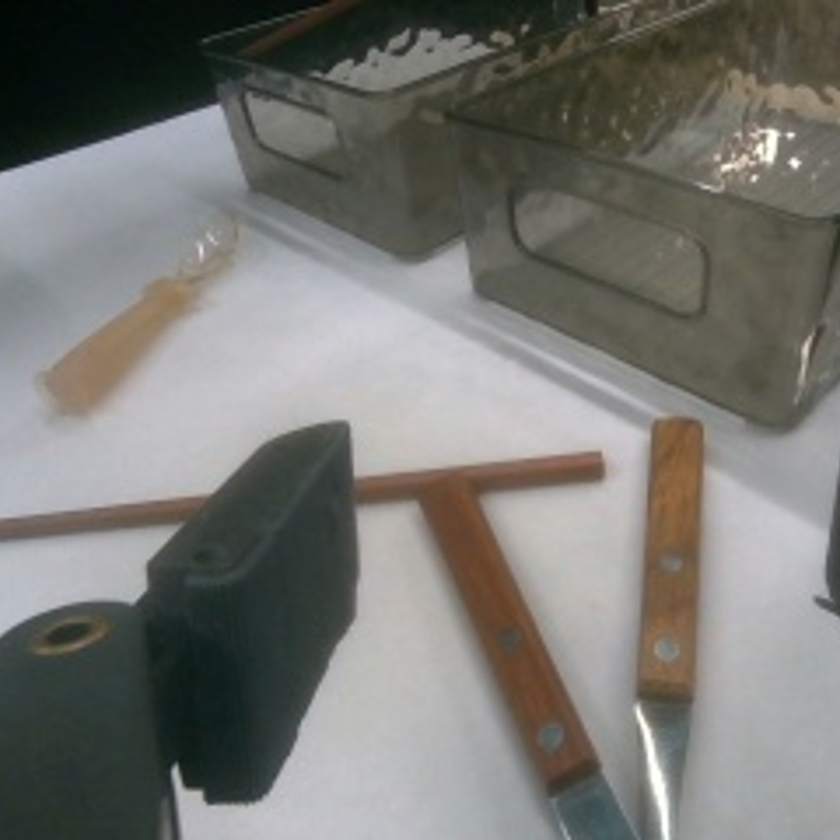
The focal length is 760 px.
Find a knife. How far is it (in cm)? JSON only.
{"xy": [547, 726], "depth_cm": 16.8}
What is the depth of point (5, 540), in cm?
23.7
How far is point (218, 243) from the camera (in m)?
0.377
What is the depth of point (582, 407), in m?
0.266
